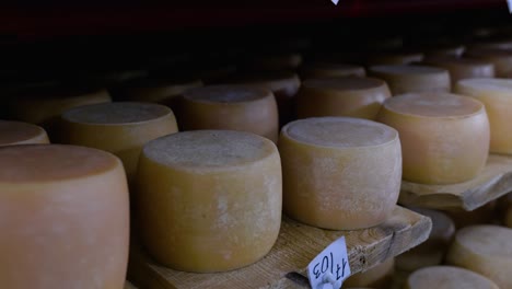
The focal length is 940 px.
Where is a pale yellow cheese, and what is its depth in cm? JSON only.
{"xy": [209, 199], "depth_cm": 127.3}
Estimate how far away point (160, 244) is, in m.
1.334
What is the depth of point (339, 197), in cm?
145.0
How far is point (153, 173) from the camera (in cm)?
130.0
